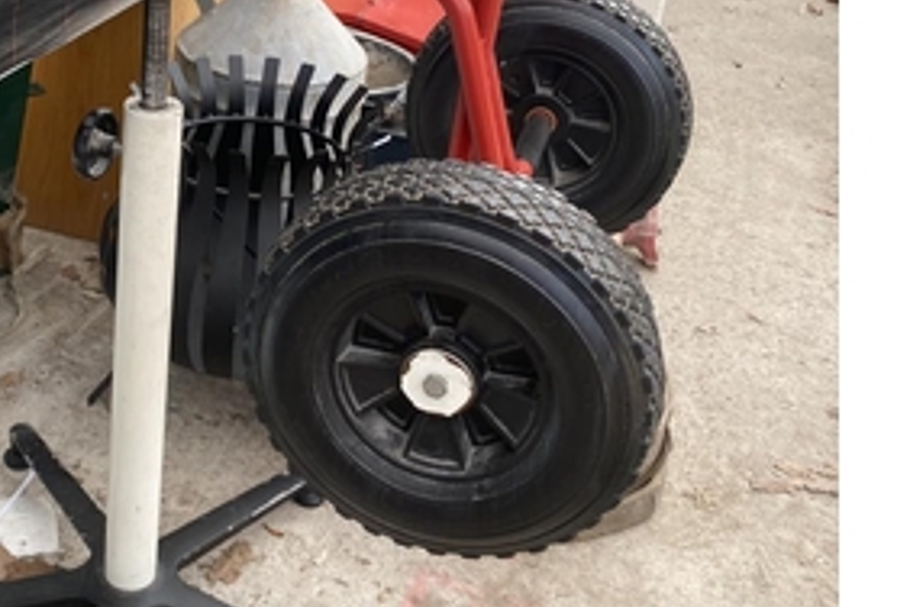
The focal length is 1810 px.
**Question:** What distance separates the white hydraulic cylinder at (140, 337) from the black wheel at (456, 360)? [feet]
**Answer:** about 1.0 ft

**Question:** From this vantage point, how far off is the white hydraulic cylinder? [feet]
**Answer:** about 4.5 ft

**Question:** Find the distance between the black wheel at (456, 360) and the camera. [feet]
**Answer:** about 3.9 ft

